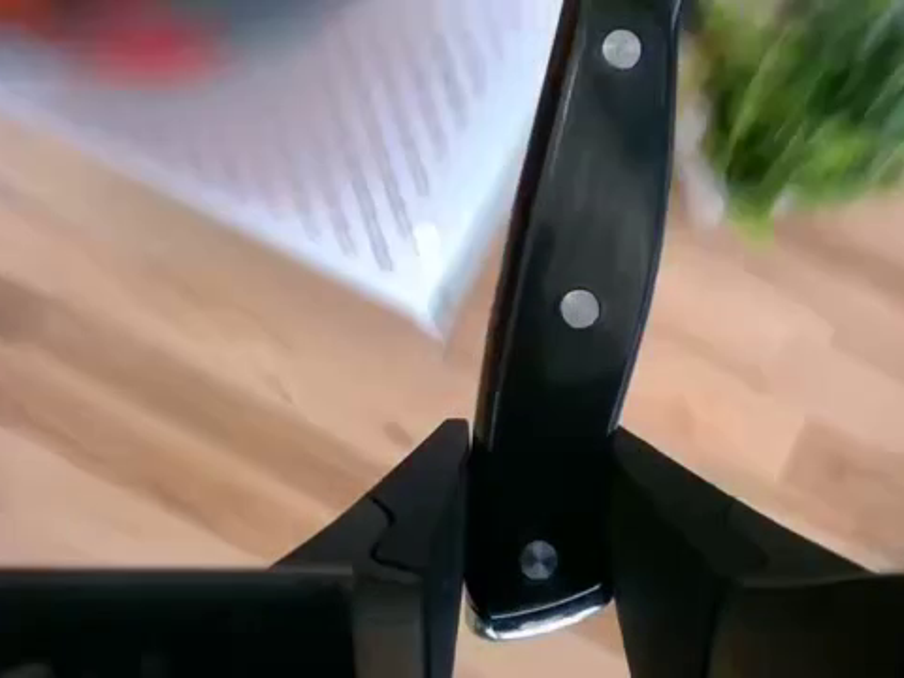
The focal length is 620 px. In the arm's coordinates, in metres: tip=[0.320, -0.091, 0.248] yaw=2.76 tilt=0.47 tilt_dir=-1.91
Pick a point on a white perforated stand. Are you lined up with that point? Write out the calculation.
White perforated stand: at (407, 179)
Going straight down, the gripper lands at: (532, 446)
Offset right in the picture ≈ -0.040 m
Offset up in the picture ≈ 0.096 m
Picture right, in the arm's axes = (cos(yaw), sin(yaw)) = (cos(2.76), sin(2.76)) = (-0.928, 0.372)
Picture up, in the arm's axes = (-sin(yaw), cos(yaw)) = (-0.372, -0.928)
Move = offset right · picture right + offset up · picture up = -0.040 · (-0.928, 0.372) + 0.096 · (-0.372, -0.928) = (0.001, -0.104) m
Target = tip + move = (0.320, -0.091) + (0.001, -0.104) = (0.321, -0.195) m
Length of the move = √(0.001² + (-0.104)²) = 0.104 m
Lined up (within 0.02 m)? 0.104 ≥ 0.02, so no
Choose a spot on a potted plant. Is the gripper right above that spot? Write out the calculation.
Potted plant: at (831, 85)
Going straight down, the gripper lands at: (532, 446)
Offset right in the picture ≈ 0.127 m
Offset up in the picture ≈ 0.135 m
Picture right, in the arm's axes = (cos(yaw), sin(yaw)) = (cos(2.76), sin(2.76)) = (-0.928, 0.372)
Picture up, in the arm's axes = (-sin(yaw), cos(yaw)) = (-0.372, -0.928)
Move = offset right · picture right + offset up · picture up = 0.127 · (-0.928, 0.372) + 0.135 · (-0.372, -0.928) = (-0.168, -0.078) m
Target = tip + move = (0.320, -0.091) + (-0.168, -0.078) = (0.152, -0.169) m
Length of the move = √((-0.168)² + (-0.078)²) = 0.185 m
Lined up (within 0.02 m)? 0.185 ≥ 0.02, so no
